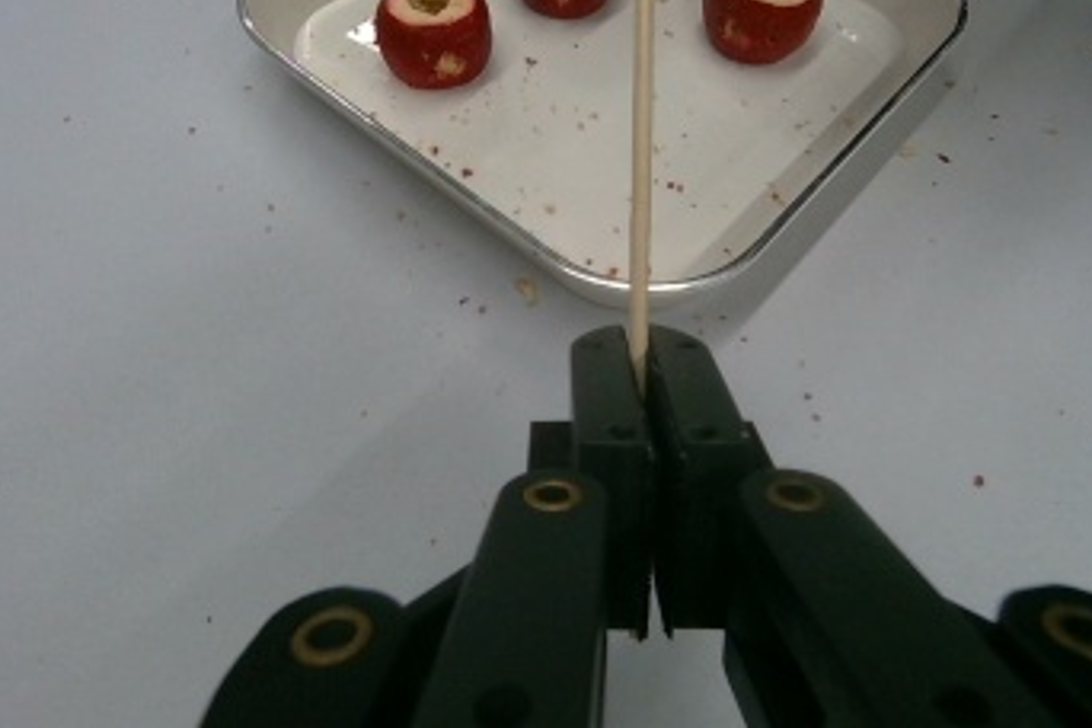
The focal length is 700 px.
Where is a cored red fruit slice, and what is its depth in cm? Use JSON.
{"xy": [432, 17], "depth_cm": 16.6}
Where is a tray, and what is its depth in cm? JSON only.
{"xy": [780, 132], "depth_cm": 17.7}
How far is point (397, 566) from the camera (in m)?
0.126
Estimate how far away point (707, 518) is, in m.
0.073
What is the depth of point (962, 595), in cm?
12.6
